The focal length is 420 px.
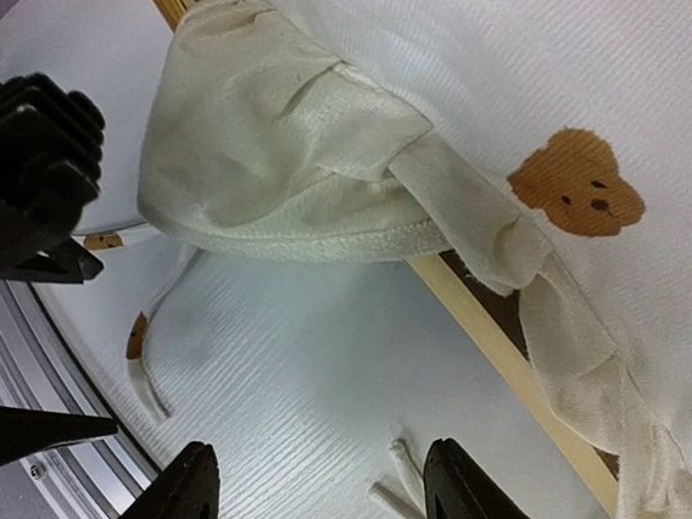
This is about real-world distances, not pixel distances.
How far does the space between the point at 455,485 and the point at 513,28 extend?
9.6 cm

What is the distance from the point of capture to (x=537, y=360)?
11.9cm

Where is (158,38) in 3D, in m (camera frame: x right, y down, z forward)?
(-0.147, -0.175, 0.276)

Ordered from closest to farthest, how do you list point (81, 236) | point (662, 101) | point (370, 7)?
point (662, 101)
point (370, 7)
point (81, 236)

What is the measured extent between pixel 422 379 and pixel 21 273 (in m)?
0.21

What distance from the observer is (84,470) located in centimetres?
21.1

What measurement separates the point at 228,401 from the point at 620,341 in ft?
0.66

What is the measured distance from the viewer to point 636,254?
8.7 centimetres

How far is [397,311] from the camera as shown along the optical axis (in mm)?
231

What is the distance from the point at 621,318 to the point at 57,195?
0.14m

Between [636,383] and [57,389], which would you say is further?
[57,389]

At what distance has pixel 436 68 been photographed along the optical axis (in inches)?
3.76

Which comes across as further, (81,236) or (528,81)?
(81,236)

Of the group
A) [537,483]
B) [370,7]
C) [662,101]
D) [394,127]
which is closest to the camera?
[662,101]

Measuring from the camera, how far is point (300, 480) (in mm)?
216

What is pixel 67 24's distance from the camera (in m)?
0.29

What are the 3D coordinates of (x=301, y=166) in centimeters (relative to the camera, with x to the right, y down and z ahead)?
(-1.4, -2.9, 12.7)

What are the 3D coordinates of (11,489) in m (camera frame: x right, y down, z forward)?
(-0.244, 0.173, 0.207)

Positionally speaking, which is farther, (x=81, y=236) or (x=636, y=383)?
(x=81, y=236)

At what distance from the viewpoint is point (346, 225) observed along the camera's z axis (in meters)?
0.12

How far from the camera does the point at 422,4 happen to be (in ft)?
0.28

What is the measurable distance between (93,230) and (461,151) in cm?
24.6

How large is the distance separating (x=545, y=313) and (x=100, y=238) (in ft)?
0.84
